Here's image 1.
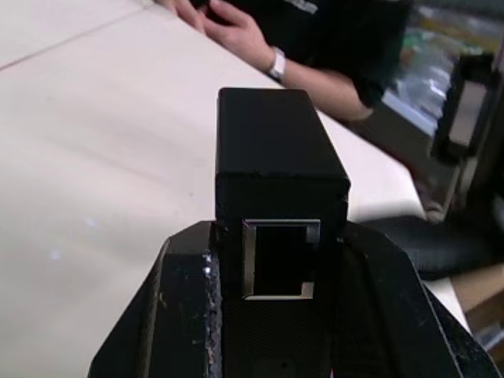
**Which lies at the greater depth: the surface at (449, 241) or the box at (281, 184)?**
The surface at (449, 241).

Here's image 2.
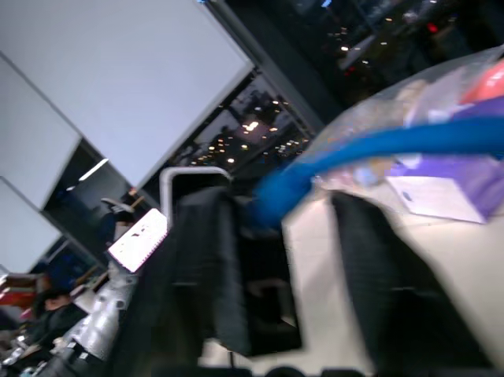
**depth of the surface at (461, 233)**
29.6 centimetres.

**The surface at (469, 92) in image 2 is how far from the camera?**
44.3 centimetres.

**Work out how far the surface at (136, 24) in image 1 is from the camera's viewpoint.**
63.4 centimetres.

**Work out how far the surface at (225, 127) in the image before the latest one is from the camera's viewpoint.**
10.1 centimetres.

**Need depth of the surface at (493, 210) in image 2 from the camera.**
28.9 centimetres.

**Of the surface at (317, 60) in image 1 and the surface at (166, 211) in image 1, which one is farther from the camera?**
The surface at (317, 60) in image 1.

